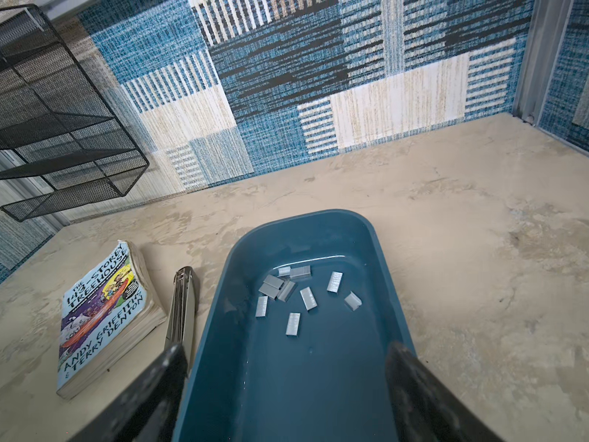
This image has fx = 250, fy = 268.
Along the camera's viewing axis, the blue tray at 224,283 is 26.1 centimetres out.
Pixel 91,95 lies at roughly 52.9 centimetres from the camera.
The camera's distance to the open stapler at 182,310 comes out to 30.3 centimetres.
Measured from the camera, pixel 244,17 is 44.3 centimetres away.
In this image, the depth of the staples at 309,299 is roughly 28.4 centimetres.
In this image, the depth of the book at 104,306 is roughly 34.8 centimetres.
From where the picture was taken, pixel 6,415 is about 29.2 centimetres away.
